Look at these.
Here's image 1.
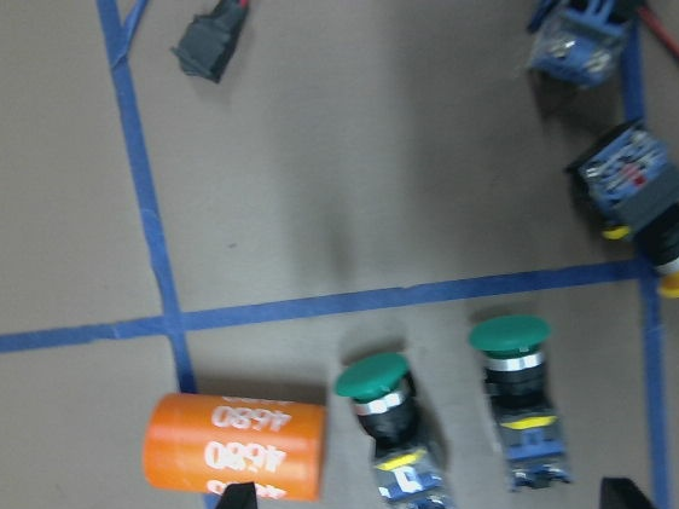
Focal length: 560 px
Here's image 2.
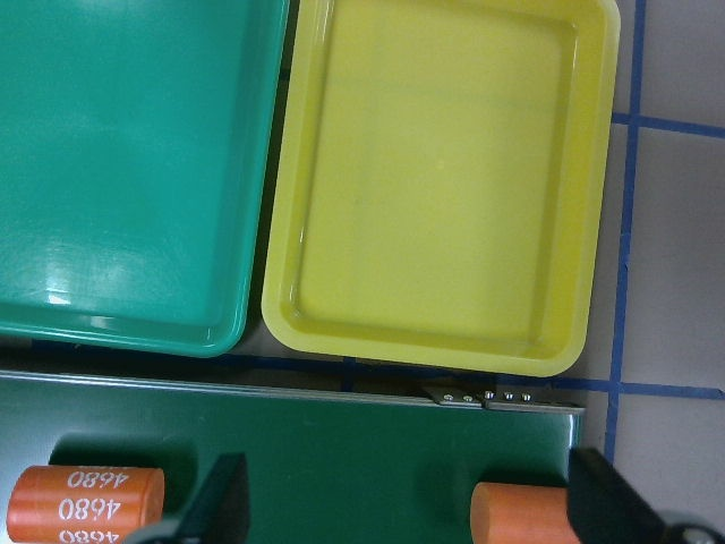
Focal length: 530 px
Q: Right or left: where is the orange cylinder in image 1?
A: Left.
